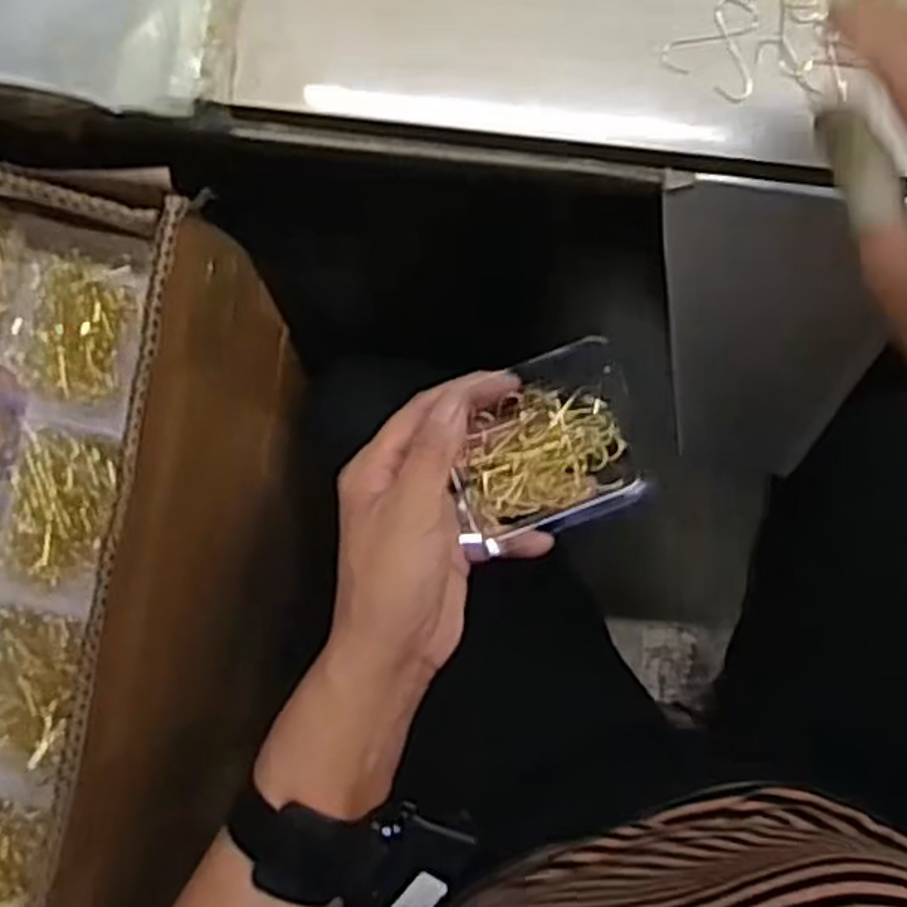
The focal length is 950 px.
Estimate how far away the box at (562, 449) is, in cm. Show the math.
Opposite edges: (451, 483), (626, 414)
Physical size: about 8.4 cm
Apparent size = sqrt((626 - 451)^2 + (483 - 414)^2) = 188 px
Depth = focal length * physical size / apparent size = 950 * 8.4 / 188 = 42.4 cm
